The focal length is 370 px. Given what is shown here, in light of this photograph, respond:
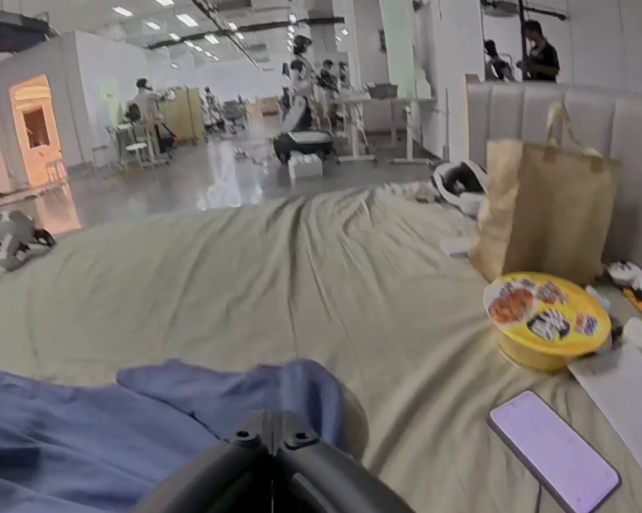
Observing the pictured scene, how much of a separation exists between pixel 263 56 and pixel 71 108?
409.3cm

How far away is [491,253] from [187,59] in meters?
7.92

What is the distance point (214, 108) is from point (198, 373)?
24.176 feet

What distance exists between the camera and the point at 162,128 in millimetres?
6226

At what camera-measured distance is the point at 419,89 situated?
11.953 ft

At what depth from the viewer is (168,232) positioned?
3.252 ft

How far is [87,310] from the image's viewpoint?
0.60 metres

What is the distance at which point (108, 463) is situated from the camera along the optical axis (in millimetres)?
308

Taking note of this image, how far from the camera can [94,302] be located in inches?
25.17

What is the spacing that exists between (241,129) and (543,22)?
19.748 feet

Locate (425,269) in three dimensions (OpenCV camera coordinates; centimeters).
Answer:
(20.0, 2.5, 68.3)

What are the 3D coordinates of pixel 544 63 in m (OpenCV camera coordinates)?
(2.579, -2.137, 3.301)

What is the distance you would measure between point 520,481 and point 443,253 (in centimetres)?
51.0

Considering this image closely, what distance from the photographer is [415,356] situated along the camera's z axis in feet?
1.54

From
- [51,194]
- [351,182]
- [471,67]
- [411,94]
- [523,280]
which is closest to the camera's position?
[523,280]

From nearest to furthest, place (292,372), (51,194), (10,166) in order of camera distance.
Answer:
(292,372) < (51,194) < (10,166)

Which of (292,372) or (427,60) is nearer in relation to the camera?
(292,372)

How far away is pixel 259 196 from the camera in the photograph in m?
3.22

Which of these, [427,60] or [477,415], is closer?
[477,415]

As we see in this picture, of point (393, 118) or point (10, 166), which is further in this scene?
point (10, 166)

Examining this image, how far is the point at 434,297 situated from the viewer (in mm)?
595

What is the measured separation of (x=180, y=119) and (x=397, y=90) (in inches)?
184.70

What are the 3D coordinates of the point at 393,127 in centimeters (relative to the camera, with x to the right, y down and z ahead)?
(110.2, -189.4, 516.0)
